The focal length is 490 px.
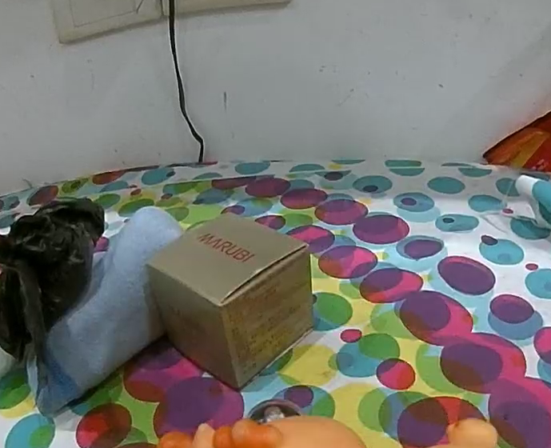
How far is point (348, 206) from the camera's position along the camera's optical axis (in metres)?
0.287

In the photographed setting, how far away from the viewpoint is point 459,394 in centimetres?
15.8

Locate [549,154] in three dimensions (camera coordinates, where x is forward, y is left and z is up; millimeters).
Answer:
(310, -188, 60)

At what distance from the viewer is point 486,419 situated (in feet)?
0.482

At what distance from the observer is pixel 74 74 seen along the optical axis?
34.6cm

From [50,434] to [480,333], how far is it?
0.584 ft

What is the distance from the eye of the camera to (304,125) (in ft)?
1.138

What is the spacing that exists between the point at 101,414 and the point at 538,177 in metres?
0.308

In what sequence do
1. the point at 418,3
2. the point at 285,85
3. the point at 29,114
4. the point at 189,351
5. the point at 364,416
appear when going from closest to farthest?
the point at 364,416
the point at 189,351
the point at 418,3
the point at 285,85
the point at 29,114

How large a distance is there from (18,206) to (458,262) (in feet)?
1.095

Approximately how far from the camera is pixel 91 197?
353mm

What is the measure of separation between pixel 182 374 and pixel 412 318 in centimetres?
9.7

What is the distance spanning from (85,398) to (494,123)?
305 millimetres

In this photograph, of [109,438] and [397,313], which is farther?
[397,313]

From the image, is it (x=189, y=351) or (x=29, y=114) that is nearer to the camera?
(x=189, y=351)

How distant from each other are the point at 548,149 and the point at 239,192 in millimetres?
213

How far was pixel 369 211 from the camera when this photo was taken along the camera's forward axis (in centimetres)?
28.1

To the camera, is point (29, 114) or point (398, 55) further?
point (29, 114)

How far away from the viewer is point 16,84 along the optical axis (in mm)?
354

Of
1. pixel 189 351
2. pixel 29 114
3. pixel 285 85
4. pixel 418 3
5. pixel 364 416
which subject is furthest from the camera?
pixel 29 114

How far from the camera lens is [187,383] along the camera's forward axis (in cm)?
18.1

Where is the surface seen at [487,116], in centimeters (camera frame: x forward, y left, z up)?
(32.0, -14.3, 8.3)

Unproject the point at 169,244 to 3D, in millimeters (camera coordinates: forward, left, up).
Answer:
(186, 41, -7)
